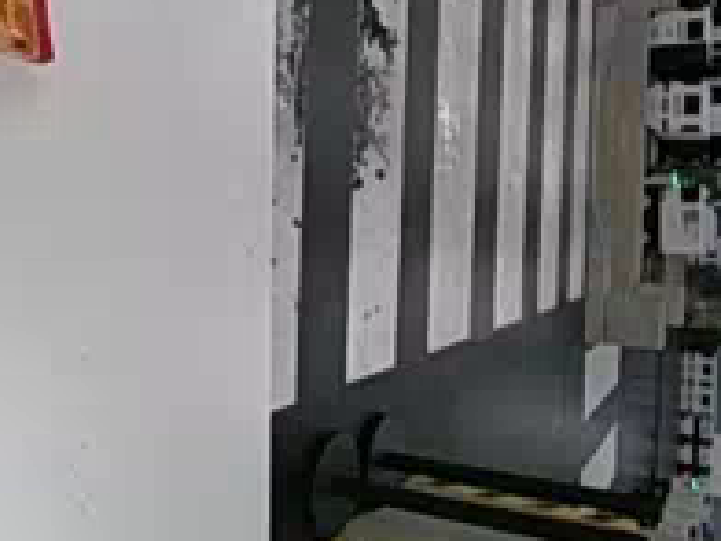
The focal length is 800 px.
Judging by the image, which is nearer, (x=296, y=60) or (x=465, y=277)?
(x=296, y=60)

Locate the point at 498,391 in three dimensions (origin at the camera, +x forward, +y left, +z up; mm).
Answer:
(4237, -682, -613)

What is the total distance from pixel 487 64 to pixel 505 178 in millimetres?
651

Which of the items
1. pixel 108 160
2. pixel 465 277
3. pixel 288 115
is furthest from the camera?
pixel 465 277

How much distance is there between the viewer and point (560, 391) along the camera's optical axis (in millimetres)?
5682

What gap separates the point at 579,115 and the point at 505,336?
2229 millimetres

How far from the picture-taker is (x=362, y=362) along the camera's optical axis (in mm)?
2679

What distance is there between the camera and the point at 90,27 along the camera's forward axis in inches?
17.33

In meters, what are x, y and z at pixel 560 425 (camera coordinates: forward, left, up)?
(5.739, -1.338, -1.046)

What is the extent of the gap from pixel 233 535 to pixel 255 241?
0.745 feet

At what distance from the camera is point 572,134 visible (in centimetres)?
559.8

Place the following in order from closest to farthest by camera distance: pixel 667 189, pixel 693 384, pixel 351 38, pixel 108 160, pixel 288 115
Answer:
pixel 108 160 → pixel 288 115 → pixel 351 38 → pixel 667 189 → pixel 693 384

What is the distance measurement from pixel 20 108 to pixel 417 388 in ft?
9.377

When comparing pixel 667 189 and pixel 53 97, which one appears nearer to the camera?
pixel 53 97

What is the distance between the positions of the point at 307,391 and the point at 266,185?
1772mm

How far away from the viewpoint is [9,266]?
0.401 meters

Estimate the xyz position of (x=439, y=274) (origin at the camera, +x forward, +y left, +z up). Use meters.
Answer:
(3.313, -0.307, -0.011)

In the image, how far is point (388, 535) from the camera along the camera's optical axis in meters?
2.547

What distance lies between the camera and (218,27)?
55.6 cm

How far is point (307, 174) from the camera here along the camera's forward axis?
7.422 ft

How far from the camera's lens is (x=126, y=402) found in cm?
49.2

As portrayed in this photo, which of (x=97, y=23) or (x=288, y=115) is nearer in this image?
(x=97, y=23)

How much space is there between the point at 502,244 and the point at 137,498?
373.2 cm
